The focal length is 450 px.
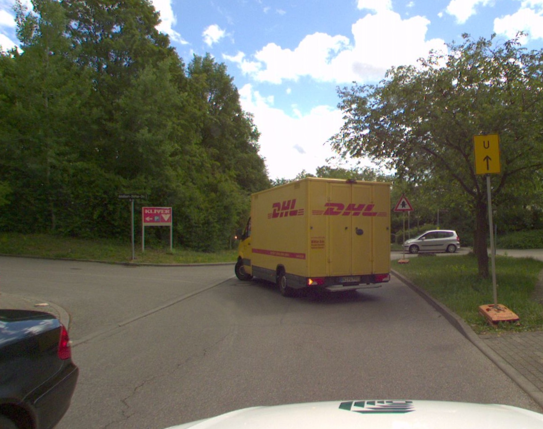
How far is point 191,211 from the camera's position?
23.4 meters

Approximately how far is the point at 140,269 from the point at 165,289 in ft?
20.9

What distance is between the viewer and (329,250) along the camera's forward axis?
9492mm

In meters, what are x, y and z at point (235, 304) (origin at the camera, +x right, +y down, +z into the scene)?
(-0.69, 1.93, 10.09)

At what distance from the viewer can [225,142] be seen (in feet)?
104

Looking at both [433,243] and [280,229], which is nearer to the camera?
[280,229]

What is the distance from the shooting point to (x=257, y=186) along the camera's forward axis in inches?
1350

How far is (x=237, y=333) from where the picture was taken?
718 centimetres

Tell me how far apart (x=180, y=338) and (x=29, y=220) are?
17.5m

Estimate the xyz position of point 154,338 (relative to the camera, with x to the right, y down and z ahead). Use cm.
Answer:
(-163, 182, 713)

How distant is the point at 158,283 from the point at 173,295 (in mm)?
2440

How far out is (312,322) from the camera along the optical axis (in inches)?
302

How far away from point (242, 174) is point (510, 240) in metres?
19.4

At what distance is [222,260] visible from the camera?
22193 millimetres

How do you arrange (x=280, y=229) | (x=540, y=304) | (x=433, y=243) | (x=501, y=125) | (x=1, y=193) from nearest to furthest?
(x=540, y=304)
(x=501, y=125)
(x=280, y=229)
(x=1, y=193)
(x=433, y=243)

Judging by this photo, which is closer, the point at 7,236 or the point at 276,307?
the point at 276,307

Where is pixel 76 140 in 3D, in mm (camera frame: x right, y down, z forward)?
(-8271, -3188, 22460)

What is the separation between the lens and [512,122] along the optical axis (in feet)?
30.8

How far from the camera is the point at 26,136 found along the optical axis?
75.7 feet

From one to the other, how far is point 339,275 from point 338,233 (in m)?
0.89

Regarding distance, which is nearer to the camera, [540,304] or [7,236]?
[540,304]

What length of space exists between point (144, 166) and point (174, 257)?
15.6ft

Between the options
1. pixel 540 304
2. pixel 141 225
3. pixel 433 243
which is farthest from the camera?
pixel 433 243
